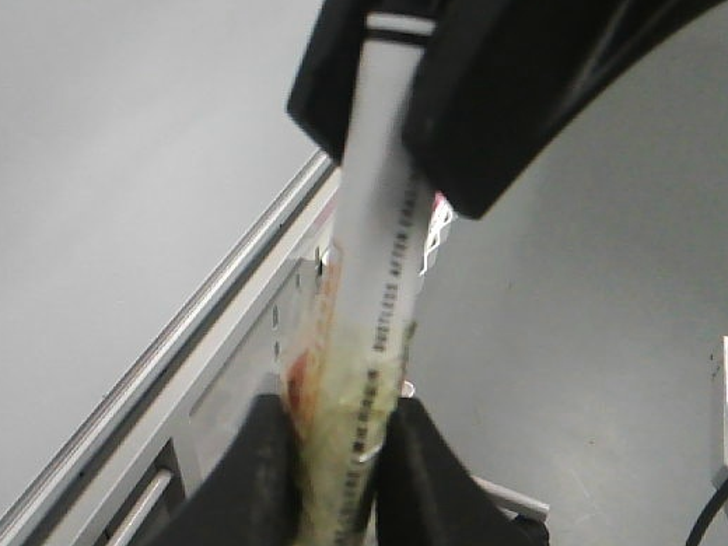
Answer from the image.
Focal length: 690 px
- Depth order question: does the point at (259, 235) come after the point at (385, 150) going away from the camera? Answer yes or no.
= Yes
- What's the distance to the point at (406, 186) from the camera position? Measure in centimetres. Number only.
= 9.3
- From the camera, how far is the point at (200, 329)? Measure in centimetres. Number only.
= 41.6
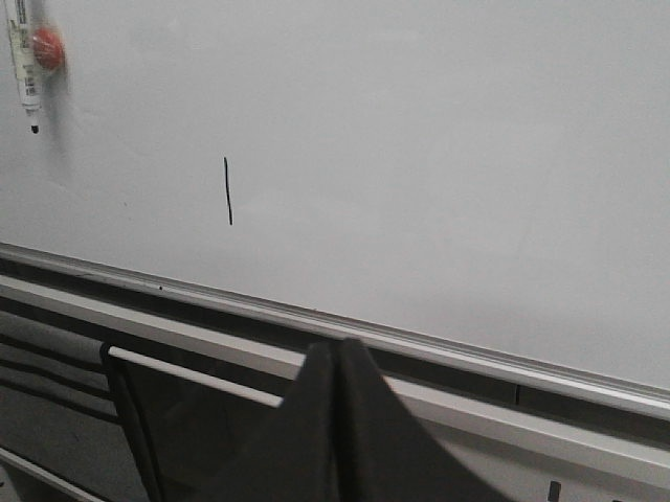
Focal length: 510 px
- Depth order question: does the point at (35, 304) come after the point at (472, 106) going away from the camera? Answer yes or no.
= Yes
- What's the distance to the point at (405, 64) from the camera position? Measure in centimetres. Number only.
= 28.8
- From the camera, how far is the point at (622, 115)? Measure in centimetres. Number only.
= 25.2
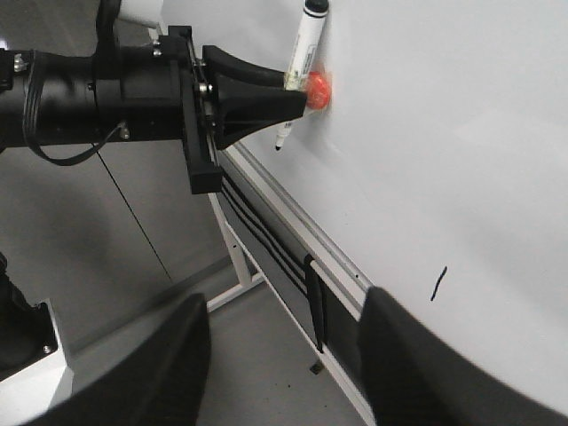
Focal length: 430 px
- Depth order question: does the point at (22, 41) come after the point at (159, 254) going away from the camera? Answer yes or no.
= No
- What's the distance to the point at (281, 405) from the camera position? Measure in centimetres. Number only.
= 119.0
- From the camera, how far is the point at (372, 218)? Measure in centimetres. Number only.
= 36.1
